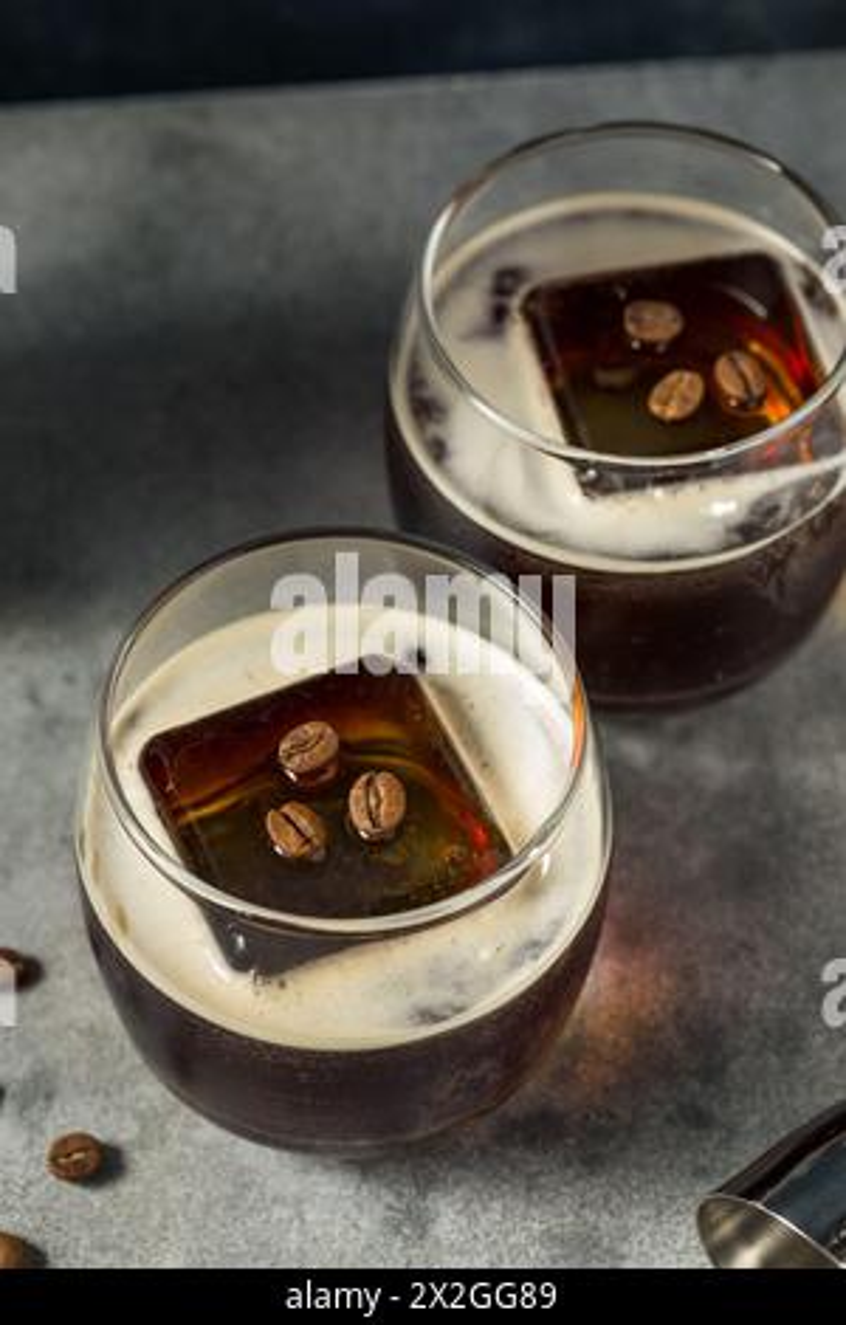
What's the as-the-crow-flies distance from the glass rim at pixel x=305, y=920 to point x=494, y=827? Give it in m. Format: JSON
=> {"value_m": 0.054}
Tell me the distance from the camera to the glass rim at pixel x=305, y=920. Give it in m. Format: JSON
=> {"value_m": 0.634}
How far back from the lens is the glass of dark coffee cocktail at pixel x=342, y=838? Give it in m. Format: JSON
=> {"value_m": 0.670}
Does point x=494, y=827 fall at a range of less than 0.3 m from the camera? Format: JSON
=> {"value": false}
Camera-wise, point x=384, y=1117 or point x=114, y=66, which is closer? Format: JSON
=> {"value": "point x=384, y=1117"}
